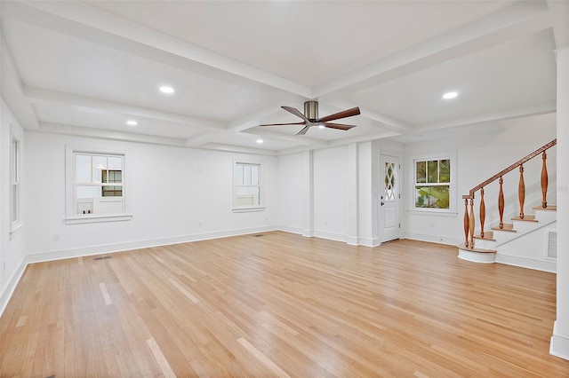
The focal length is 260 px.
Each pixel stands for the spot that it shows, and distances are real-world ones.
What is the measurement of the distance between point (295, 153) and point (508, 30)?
6.13 meters

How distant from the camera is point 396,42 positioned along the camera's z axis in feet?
7.48

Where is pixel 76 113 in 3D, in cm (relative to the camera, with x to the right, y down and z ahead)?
(-330, -121, 416)

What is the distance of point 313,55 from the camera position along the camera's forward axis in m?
2.48

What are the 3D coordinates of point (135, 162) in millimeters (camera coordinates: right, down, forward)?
(-3329, -586, 5863)

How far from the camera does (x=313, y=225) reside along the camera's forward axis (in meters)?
7.35

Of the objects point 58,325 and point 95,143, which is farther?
point 95,143

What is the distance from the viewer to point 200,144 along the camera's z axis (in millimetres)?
6219

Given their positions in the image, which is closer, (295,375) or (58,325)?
(295,375)

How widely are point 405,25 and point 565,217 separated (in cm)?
191

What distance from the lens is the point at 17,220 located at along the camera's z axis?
4105 millimetres

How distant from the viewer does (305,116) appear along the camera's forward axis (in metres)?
3.25

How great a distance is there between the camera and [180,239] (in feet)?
21.1

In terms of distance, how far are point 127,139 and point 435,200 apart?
23.5 ft

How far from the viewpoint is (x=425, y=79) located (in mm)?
2998

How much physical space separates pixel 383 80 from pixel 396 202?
15.0 feet

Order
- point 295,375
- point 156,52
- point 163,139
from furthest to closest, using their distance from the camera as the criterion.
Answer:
1. point 163,139
2. point 156,52
3. point 295,375

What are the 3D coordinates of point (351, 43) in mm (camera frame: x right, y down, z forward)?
(589, -1276, 2303)

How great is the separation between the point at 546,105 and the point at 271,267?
4718 mm

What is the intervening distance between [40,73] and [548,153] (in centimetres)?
762

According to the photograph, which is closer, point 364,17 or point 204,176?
point 364,17

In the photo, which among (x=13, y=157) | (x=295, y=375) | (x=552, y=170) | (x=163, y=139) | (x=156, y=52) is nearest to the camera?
(x=295, y=375)

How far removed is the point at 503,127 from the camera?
5.05 metres
